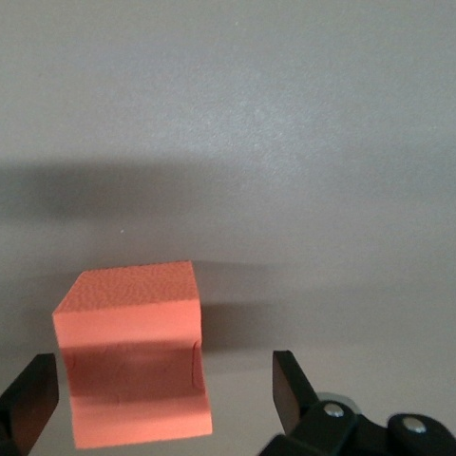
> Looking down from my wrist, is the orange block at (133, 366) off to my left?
Yes.
